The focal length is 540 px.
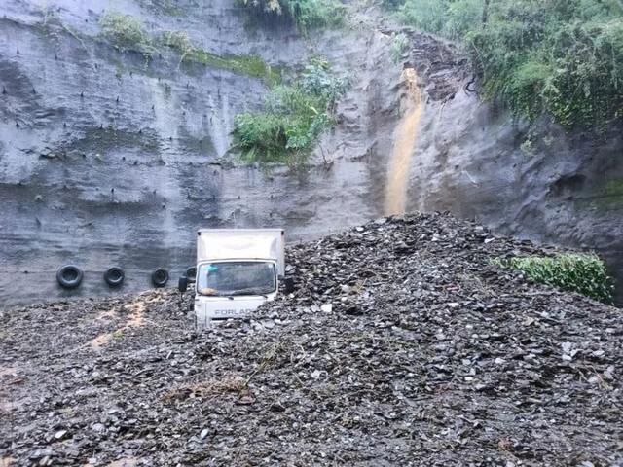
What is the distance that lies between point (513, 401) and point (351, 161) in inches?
470

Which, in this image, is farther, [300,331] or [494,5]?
[494,5]

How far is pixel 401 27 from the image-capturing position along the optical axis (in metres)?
19.1

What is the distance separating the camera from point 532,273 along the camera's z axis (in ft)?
32.0

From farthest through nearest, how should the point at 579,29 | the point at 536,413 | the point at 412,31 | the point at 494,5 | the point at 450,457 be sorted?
1. the point at 412,31
2. the point at 494,5
3. the point at 579,29
4. the point at 536,413
5. the point at 450,457

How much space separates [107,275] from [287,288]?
670 cm

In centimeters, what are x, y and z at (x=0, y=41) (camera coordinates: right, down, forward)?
(-864, -534, 1495)

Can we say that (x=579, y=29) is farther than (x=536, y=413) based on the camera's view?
Yes

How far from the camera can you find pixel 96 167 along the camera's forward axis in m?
15.0

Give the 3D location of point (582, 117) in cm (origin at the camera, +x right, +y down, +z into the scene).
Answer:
(594, -255, 1180)

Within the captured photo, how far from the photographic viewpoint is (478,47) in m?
14.6

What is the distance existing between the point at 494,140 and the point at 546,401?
936 cm

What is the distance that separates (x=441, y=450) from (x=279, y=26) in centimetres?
1836

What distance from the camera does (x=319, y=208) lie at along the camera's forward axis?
16219 millimetres

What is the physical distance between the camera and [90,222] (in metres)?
14.4

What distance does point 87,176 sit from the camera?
1474 centimetres

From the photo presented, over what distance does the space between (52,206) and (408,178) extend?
9.75 m

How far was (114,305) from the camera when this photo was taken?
1278 centimetres

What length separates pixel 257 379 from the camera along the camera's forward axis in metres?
6.18

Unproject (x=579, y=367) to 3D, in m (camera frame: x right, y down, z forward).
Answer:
(3.17, 1.58, 6.37)

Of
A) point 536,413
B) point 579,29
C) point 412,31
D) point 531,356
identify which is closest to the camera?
point 536,413

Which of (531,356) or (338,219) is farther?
(338,219)

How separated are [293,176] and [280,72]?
16.0 ft
